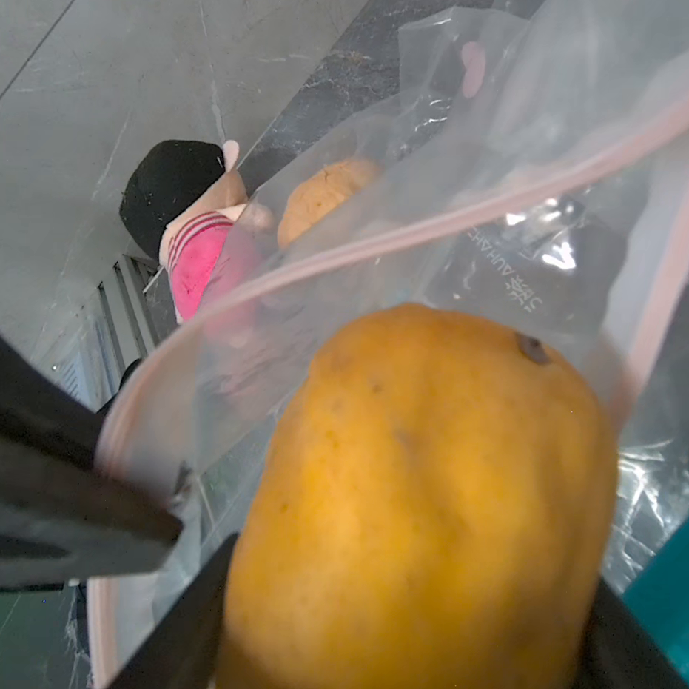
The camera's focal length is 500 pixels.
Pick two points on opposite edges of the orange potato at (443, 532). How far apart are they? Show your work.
Physical size ≈ 5.1 cm
Edge pixels: (254, 497), (601, 562)
Apparent size = √((601 - 254)² + (562 - 497)²) = 353 px
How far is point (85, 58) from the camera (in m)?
0.475
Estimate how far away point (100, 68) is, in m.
0.485
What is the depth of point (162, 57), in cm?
50.9
